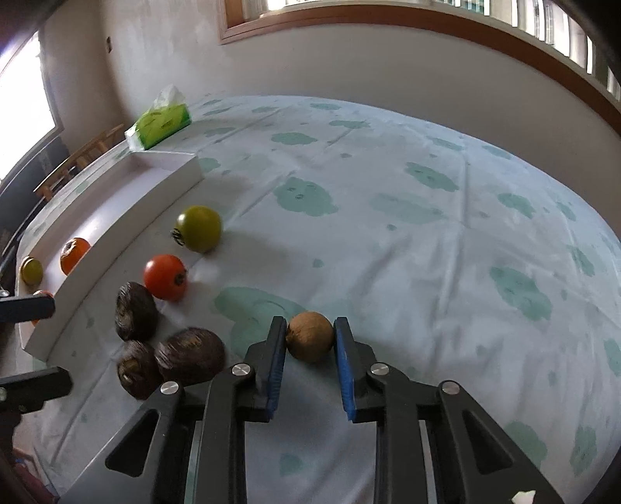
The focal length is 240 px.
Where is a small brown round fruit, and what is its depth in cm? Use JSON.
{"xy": [309, 336], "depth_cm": 10.7}
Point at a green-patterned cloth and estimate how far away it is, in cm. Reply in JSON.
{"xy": [427, 217], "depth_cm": 18.3}
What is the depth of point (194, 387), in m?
0.072
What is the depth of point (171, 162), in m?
0.255
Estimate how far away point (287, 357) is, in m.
0.121
